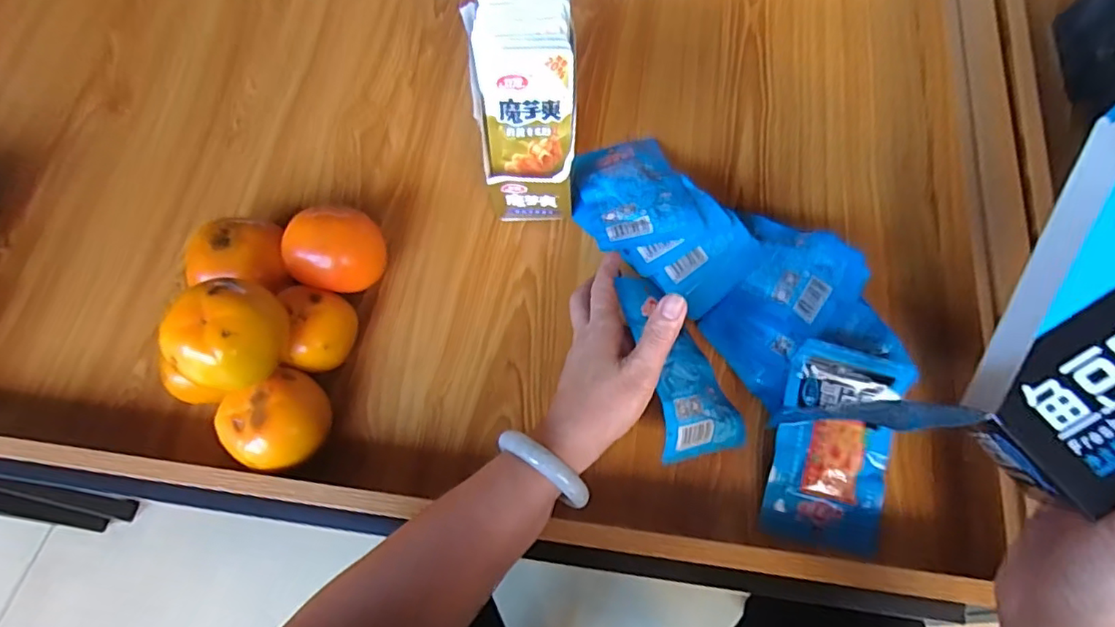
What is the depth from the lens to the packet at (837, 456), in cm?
43.8
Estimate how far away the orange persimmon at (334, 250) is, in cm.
49.5
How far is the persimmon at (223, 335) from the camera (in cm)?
43.8
